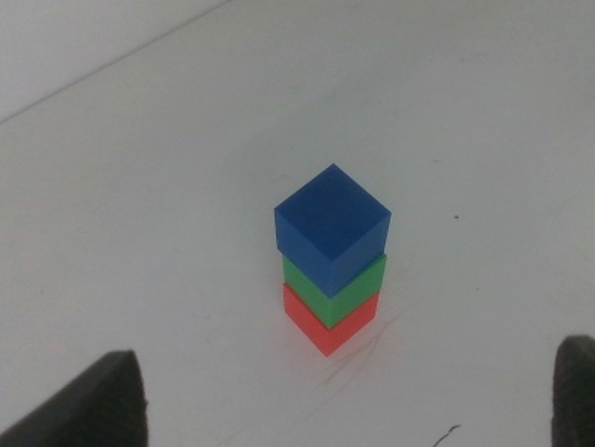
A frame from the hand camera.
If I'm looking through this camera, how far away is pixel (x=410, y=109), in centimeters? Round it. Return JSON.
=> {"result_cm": 65}
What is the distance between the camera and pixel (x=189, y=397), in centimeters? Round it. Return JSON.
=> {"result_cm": 51}
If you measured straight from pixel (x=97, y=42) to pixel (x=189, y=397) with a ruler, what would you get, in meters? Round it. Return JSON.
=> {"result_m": 0.35}
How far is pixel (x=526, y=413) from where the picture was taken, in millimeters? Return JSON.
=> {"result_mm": 483}
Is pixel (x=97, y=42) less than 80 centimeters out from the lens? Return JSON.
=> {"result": true}
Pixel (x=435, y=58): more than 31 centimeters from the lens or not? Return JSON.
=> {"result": true}
